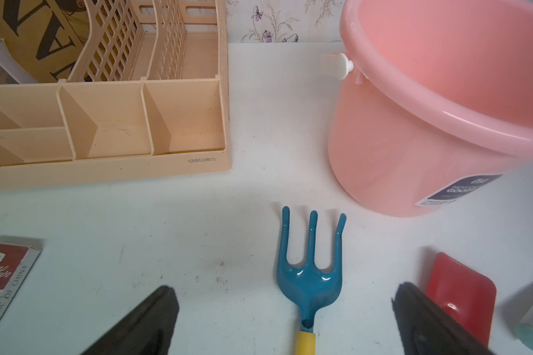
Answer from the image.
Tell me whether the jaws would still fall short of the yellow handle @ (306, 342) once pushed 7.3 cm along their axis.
No.
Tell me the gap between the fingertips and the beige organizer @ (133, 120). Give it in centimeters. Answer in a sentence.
The gap is 28.9 cm.
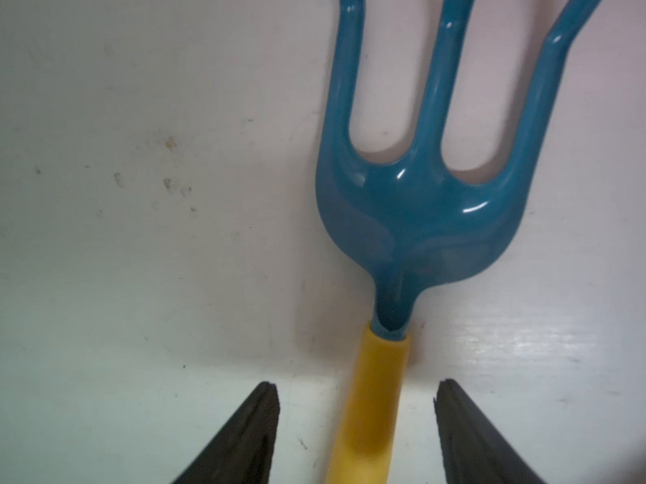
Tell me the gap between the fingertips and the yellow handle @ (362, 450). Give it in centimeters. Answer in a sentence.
The gap is 1.7 cm.
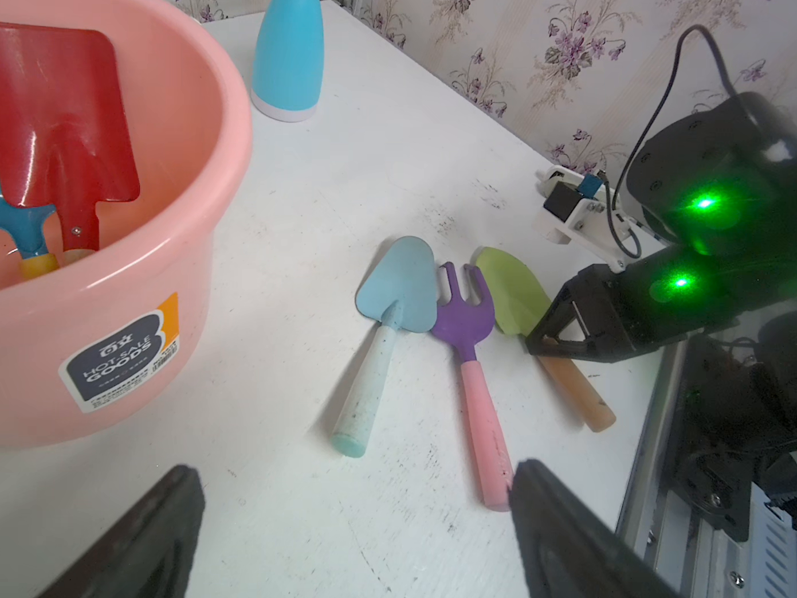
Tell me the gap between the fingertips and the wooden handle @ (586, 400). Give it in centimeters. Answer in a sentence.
The gap is 32.2 cm.
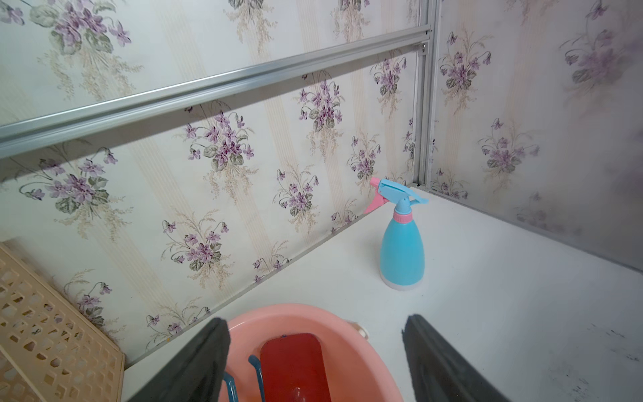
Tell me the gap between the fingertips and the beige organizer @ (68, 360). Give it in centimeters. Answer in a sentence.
The gap is 43.9 cm.
